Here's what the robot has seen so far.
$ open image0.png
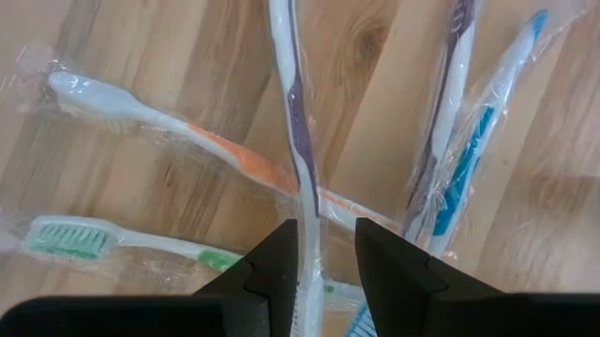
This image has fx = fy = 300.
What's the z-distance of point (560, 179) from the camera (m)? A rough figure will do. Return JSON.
{"estimate_m": 0.16}
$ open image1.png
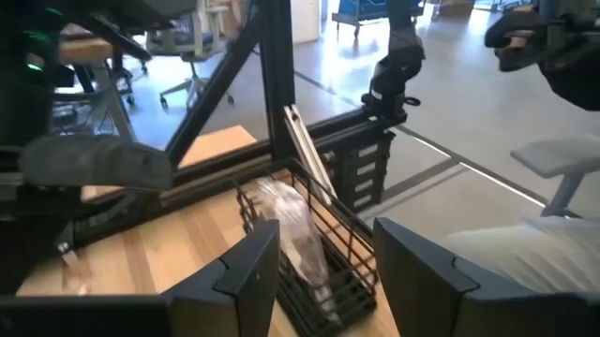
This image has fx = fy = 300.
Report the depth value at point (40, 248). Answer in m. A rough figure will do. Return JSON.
{"estimate_m": 0.16}
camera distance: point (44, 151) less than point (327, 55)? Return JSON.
{"estimate": true}
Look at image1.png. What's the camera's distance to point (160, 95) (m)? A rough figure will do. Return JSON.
{"estimate_m": 2.95}
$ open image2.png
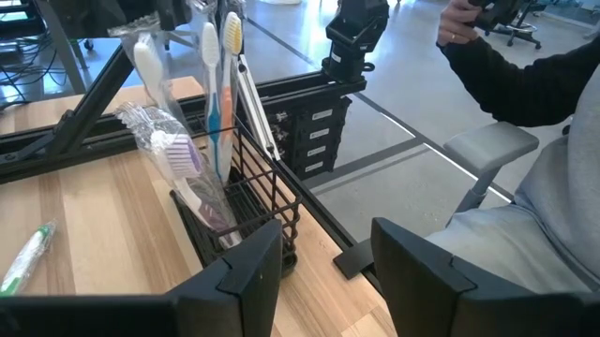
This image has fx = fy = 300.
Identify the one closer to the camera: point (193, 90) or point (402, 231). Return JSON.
{"estimate": "point (402, 231)"}
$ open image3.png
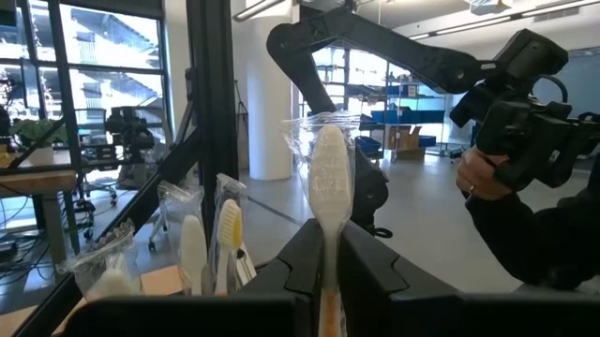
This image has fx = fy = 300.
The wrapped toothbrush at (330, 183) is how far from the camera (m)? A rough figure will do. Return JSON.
{"estimate_m": 0.10}
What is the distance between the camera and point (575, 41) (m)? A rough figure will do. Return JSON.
{"estimate_m": 4.30}
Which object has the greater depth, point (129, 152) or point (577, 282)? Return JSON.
{"estimate": "point (129, 152)"}
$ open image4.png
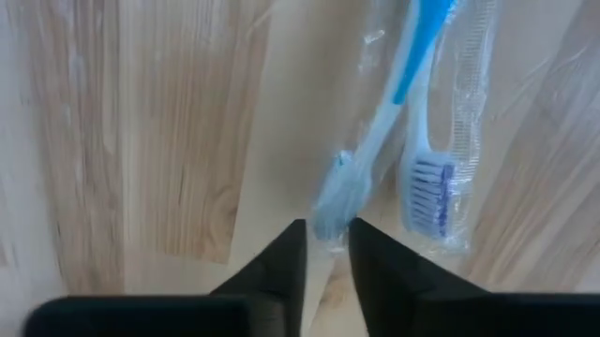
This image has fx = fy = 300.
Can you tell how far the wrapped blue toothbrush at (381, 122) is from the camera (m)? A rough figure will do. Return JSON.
{"estimate_m": 0.10}
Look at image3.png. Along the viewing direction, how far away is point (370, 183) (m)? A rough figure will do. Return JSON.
{"estimate_m": 0.47}
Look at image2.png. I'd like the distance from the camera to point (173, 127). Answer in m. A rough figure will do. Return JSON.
{"estimate_m": 0.13}
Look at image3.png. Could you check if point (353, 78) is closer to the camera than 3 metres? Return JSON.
{"estimate": false}
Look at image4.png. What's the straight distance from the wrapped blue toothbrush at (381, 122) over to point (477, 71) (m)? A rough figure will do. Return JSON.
{"estimate_m": 0.03}
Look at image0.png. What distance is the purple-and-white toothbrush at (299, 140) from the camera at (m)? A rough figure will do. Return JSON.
{"estimate_m": 0.14}
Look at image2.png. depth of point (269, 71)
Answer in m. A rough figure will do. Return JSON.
{"estimate_m": 2.53}
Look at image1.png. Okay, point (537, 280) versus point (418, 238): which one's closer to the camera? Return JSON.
{"estimate": "point (418, 238)"}
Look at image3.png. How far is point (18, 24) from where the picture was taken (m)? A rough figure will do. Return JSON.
{"estimate_m": 3.34}
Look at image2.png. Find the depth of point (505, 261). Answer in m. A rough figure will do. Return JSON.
{"estimate_m": 0.54}
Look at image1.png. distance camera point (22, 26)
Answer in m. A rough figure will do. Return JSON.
{"estimate_m": 0.15}
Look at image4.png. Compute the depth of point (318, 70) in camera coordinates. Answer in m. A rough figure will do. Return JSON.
{"estimate_m": 0.10}
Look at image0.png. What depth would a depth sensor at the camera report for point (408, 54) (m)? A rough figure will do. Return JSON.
{"estimate_m": 0.14}
